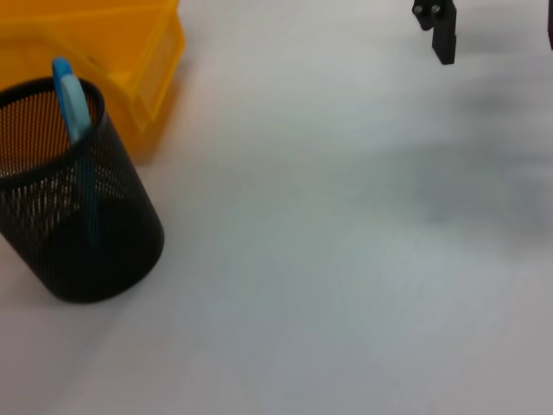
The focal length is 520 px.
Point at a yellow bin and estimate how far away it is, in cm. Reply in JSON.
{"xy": [130, 52], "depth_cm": 47.0}
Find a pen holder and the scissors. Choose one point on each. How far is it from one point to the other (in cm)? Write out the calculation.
Pen holder: pixel (79, 225), depth: about 27.4 cm
Scissors: pixel (73, 103), depth: about 25.1 cm
Difference across the image: about 5.9 cm
Depth difference = 27.4 - 25.1 = 2.3 cm
Distance = sqrt(difference across the image^2 + depth difference^2) = sqrt(5.9^2 + 2.3^2) = 6.3 cm
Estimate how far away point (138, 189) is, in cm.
30.0
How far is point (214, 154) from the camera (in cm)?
38.7
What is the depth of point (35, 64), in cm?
34.4
